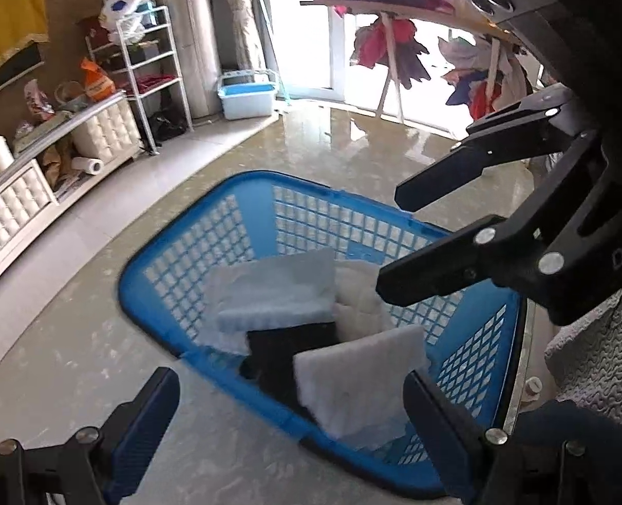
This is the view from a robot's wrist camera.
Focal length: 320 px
Which lies at a shorter distance from the camera: the black cloth at column 284, row 355 or the white foam slab at column 361, row 371?
Answer:
white foam slab
Could you check which is nearer to the camera, the blue lattice basket at column 182, row 258 or the point at column 365, row 78?
Answer:
blue lattice basket at column 182, row 258
Compute the depth of the point at column 169, row 441 in camera coordinates. (Unit: meters) Just the number.
Answer:
0.231
Determine whether the point at column 76, row 253 is located at a distance greater than 1.7 m from the camera.
Answer:
No.
Which is nearer to the camera, would you say: the point at column 430, row 410 or the point at column 471, row 151?
Answer:
point at column 430, row 410
How much distance separates the camera from the point at column 113, row 181 (meters)? Just the number.
Answer:
1.374
Tell me how far into the scene the point at column 297, row 451 sits, measured from the camera. (Unit: meters) Just the number.
Answer:
0.231
Find the real distance, not the image one, between the black cloth at column 284, row 355 and the blue lattice basket at column 182, row 258. (Unit: meters) Just the number.
Answer:
0.118
